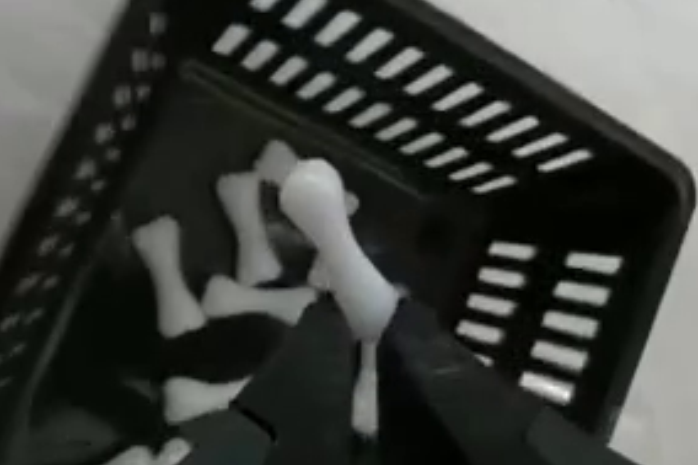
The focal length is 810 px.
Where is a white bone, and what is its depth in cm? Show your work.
Location: (156, 239)
Endpoints: (152, 222), (184, 331)
Span in the image = √((184 − 152)² + (331 − 222)²) = 114 px
Actual span ≈ 2.5 cm
Depth = focal length × actual span / span in the image = 810 × 2.5 / 114 = 17.8 cm
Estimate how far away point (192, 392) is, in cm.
17.6
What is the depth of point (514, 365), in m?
0.176
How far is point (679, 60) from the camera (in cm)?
22.7
